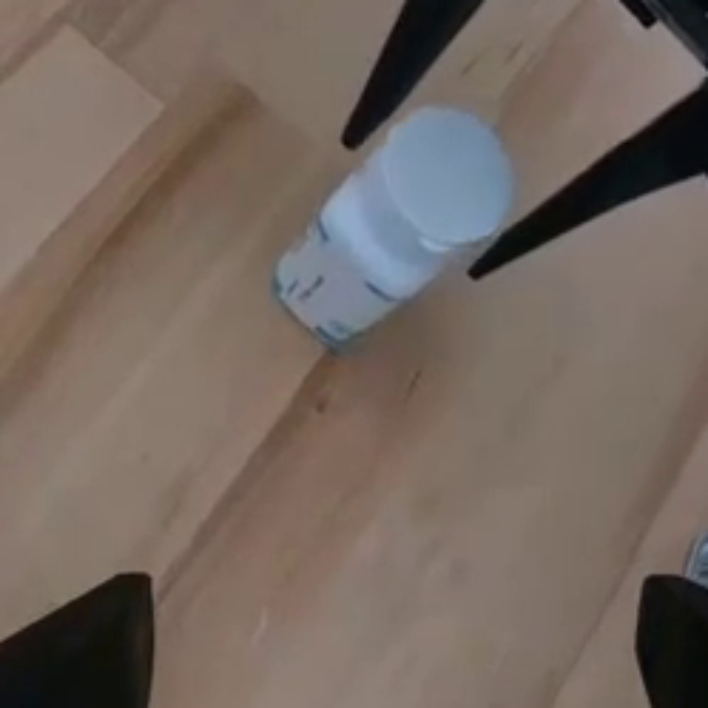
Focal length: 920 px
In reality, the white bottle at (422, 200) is 35 mm wide.
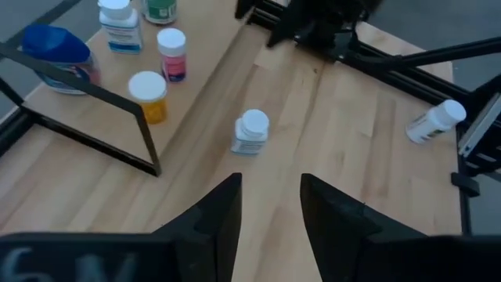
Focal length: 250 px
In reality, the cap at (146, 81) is 44 mm wide.
